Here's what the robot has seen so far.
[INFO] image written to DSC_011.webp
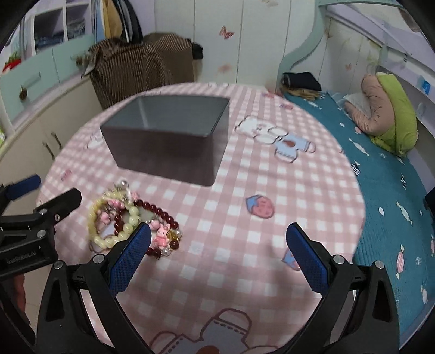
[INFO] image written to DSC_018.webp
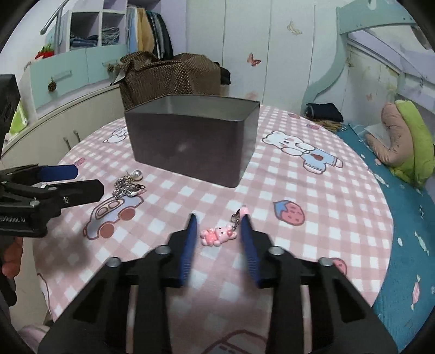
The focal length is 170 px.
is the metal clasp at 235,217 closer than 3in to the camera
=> No
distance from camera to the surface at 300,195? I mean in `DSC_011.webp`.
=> 7.0in
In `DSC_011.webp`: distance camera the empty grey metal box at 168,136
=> 5.8in
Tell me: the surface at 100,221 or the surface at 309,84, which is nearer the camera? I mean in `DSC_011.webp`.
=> The surface at 100,221
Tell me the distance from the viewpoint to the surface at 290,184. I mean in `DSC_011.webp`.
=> 7.5in
